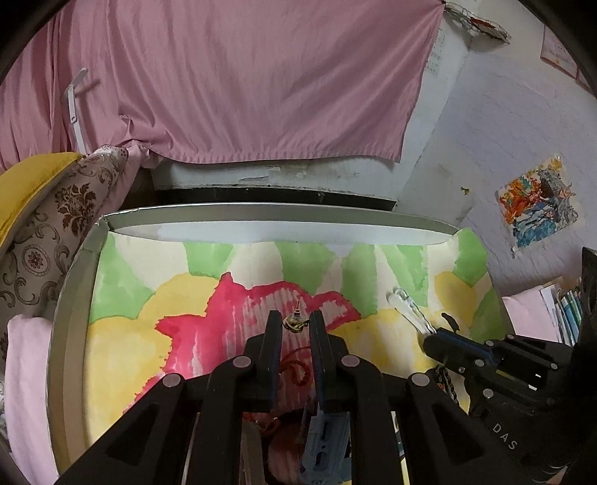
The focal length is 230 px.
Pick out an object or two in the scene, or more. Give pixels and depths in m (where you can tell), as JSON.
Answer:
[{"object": "clip", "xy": [409, 307], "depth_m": 0.167}, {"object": "floral-painted tray", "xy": [75, 268]}, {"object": "red cord", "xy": [296, 369]}]

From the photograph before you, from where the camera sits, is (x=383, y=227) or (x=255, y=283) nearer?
(x=255, y=283)

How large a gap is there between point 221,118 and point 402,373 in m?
1.02

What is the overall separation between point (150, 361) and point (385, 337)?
0.515 ft

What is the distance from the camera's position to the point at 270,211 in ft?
0.55

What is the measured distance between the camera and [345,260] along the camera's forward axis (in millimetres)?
184

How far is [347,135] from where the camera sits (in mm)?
909

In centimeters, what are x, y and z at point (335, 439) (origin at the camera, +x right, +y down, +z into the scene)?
(1.6, 7.2, 7.0)

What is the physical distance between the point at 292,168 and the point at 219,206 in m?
1.00

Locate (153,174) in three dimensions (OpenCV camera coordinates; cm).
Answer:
(-70.4, -42.5, 93.1)

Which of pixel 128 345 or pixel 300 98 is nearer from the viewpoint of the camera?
pixel 128 345

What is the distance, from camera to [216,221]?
0.16 metres

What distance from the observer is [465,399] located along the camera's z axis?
12.0 cm

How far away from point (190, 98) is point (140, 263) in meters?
0.91

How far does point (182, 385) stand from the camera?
0.06m

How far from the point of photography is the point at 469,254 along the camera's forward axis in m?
0.19

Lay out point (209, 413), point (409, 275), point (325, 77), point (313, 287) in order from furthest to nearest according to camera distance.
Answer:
point (325, 77)
point (409, 275)
point (313, 287)
point (209, 413)

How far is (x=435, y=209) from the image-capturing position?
3.302ft
